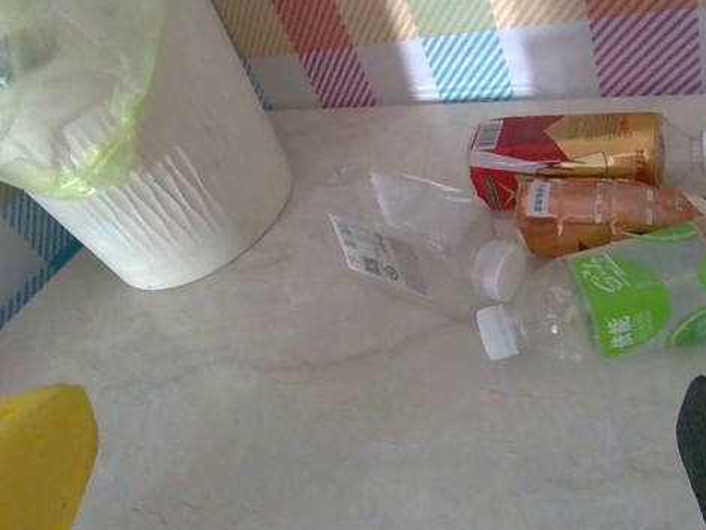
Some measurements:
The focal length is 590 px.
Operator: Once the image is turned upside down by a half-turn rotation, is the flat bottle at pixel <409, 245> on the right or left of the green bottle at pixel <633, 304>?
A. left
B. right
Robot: B.
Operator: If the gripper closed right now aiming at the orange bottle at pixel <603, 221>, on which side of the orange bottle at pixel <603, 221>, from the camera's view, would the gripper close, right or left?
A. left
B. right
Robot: A.
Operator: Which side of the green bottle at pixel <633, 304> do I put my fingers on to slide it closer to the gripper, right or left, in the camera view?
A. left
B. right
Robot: B.
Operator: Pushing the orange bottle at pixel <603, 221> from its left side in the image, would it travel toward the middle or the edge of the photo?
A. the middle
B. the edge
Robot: B.
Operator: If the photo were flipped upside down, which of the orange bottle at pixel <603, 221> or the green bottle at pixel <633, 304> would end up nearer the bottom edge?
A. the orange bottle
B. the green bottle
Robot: A.
